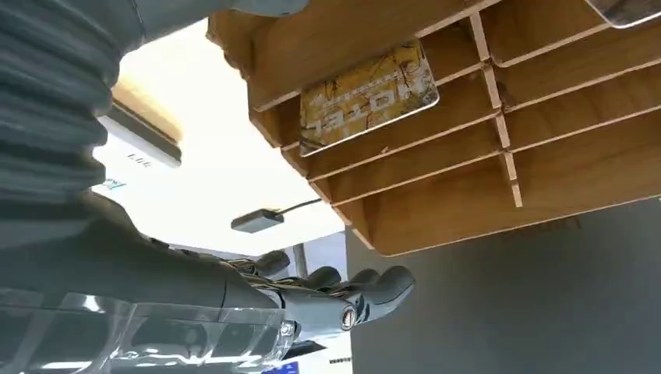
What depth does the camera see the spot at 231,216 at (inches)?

Roughly 20.6 in

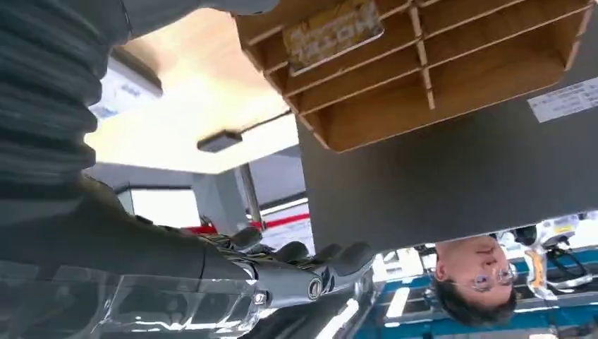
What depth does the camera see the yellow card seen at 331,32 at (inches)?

Roughly 6.6 in

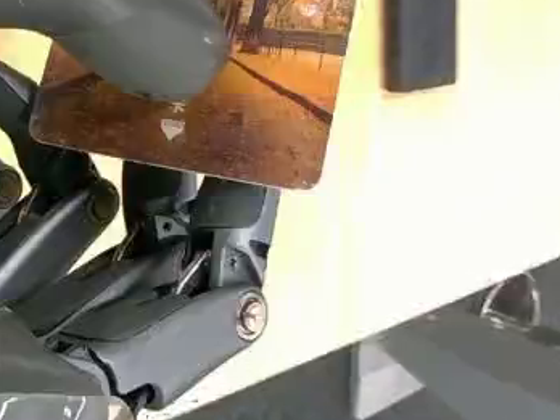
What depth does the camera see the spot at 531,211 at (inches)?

Roughly 20.6 in

